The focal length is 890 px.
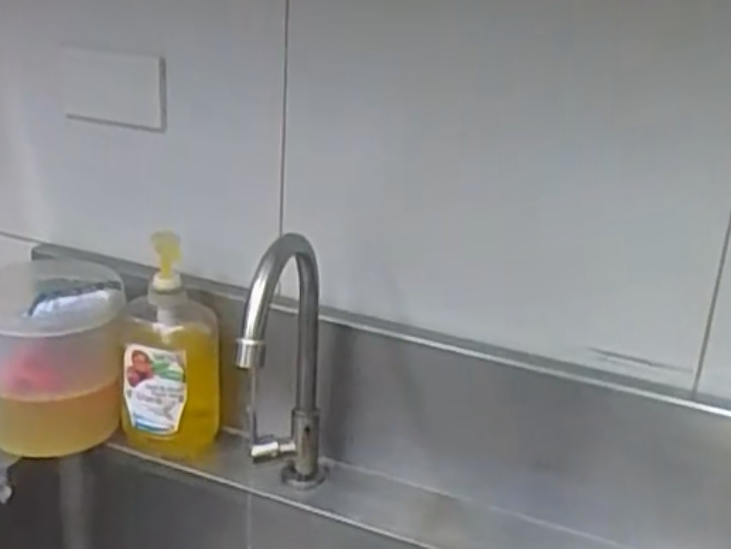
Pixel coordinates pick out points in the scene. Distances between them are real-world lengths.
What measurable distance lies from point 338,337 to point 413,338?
77 mm

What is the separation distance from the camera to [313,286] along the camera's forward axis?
78.3cm

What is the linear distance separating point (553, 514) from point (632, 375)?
150mm

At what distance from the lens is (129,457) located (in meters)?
0.889

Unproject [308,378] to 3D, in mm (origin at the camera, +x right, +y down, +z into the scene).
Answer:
(-55, 102, 882)

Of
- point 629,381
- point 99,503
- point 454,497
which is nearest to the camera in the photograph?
point 629,381

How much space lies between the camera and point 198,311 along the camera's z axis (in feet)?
2.825

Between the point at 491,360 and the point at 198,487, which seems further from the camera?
the point at 198,487

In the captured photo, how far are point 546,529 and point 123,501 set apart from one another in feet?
1.393

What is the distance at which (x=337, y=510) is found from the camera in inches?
31.97

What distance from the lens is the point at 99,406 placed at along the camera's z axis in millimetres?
888

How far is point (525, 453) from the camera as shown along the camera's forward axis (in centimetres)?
79.8

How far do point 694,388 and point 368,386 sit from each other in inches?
11.55

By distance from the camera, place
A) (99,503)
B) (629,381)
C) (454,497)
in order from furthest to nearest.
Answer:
(99,503) → (454,497) → (629,381)

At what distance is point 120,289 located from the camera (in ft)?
2.851

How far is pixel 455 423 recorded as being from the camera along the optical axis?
2.686 ft

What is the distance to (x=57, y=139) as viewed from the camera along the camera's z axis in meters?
0.961

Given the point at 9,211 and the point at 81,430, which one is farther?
the point at 9,211

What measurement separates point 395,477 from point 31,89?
1.792ft

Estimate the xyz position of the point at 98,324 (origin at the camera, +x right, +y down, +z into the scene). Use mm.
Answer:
(-246, 46, 834)

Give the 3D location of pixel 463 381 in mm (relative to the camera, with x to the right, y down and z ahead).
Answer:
(87, 95, 794)

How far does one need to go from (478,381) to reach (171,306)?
29.5cm

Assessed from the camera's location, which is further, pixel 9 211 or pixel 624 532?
pixel 9 211
